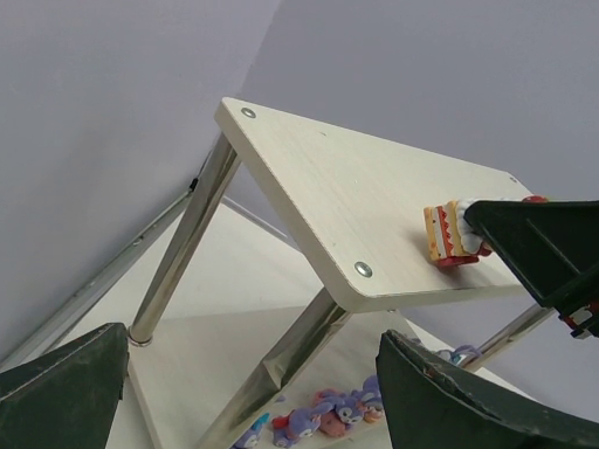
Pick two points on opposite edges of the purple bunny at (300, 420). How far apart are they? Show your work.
Physical size ≈ 3.0 cm
Opposite edges: (296, 409), (307, 436)
Size in the image = √((307 − 296)² + (436 − 409)²) = 29 px
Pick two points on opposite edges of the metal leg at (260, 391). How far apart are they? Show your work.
Physical size ≈ 2.4 cm
Opposite edges: (247, 380), (272, 401)
Size in the image = √((272 − 247)² + (401 − 380)²) = 33 px
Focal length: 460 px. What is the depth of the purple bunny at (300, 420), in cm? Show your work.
Depth = focal length × physical size / size in the image = 460 × 3.0 / 29 = 47.6 cm
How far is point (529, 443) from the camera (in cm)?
6.3
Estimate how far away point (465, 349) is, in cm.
64.4
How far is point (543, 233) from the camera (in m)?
0.258
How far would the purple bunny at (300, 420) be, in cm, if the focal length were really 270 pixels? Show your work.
Depth = focal length × physical size / size in the image = 270 × 3.0 / 29 = 27.9 cm
